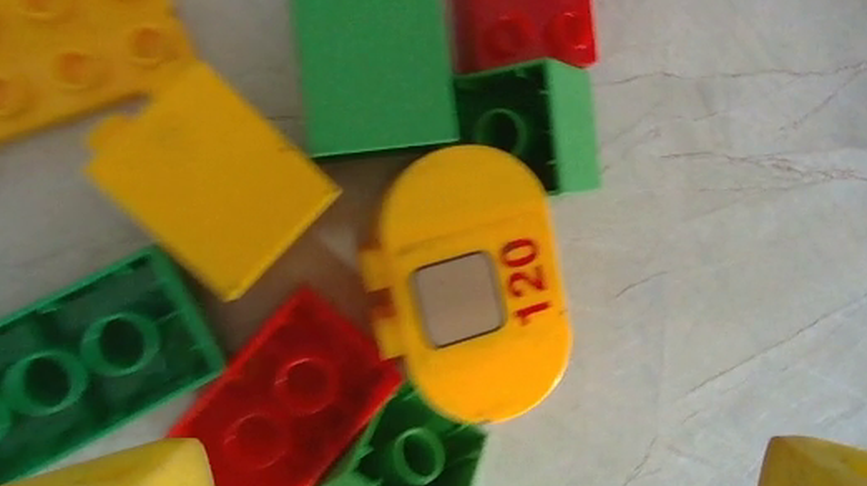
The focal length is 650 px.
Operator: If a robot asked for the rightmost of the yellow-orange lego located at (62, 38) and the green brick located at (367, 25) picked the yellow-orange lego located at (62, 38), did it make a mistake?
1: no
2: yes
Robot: 2
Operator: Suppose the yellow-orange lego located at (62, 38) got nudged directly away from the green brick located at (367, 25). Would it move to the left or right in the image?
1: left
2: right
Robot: 1
